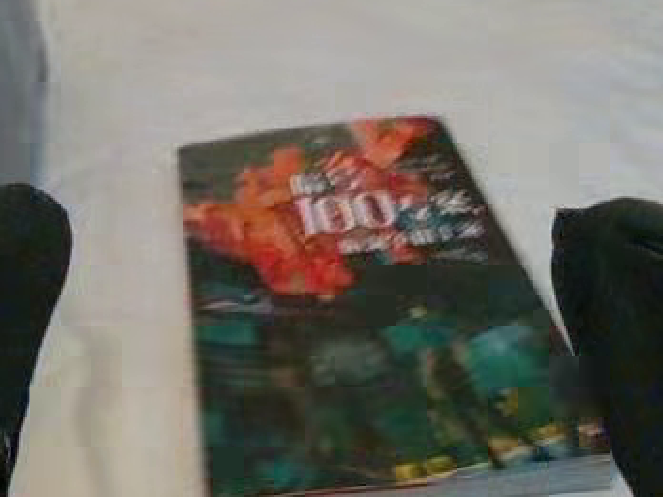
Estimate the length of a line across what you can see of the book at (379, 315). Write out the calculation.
Real size ≈ 14.1 cm
Edge pixels: (196, 331), (541, 302)
Size in pixels = √((541 − 196)² + (331 − 302)²) = 346 px
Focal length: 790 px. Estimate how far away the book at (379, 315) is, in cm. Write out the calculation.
Distance from the camera = focal length × real size / size in pixels = 790 × 14.1 / 346 = 32.2 cm
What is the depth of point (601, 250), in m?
0.091
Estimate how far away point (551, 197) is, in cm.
40.0
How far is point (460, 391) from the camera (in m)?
0.287
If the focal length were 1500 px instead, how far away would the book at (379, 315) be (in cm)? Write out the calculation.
Distance from the camera = focal length × real size / size in pixels = 1500 × 14.1 / 346 = 61.1 cm
